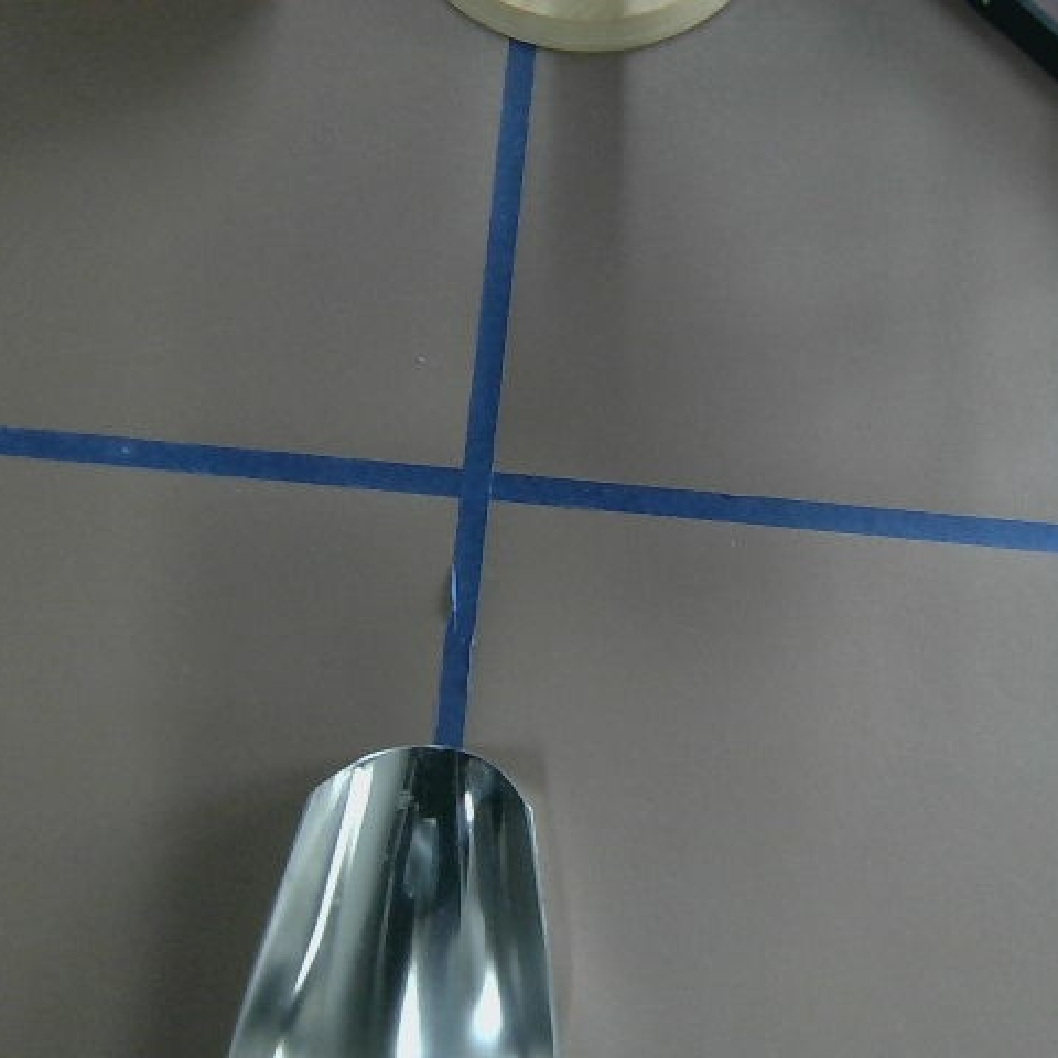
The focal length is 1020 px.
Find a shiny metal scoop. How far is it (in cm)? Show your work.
Pixel: (406, 935)
Edge pixels: (276, 902), (538, 902)
Size in the image = 538 - 276 = 262 px
True size ≈ 8.1 cm
Distance from the camera = focal length * true size / size in the image = 1020 * 8.1 / 262 = 31.5 cm
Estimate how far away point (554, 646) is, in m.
0.348
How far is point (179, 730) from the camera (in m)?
0.340
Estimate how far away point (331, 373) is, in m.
0.352
